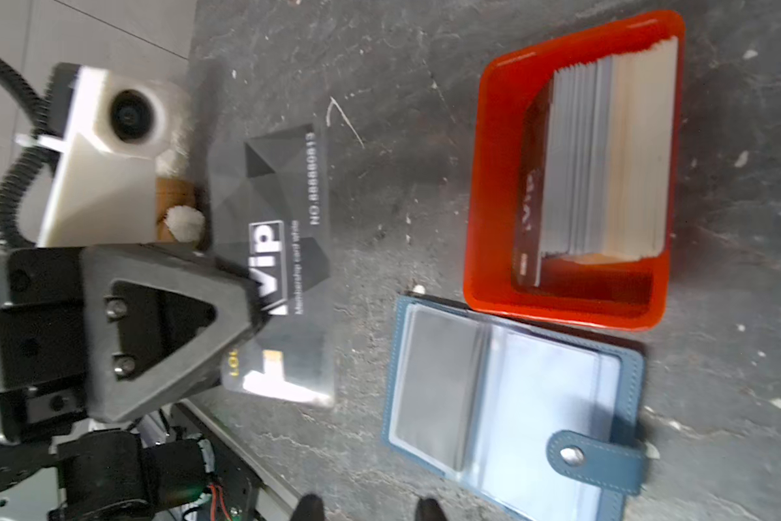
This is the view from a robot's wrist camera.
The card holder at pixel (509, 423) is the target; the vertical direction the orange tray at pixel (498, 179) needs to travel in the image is down.
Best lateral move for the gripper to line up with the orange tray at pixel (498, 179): right.
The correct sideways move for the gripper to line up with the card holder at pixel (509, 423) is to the right.
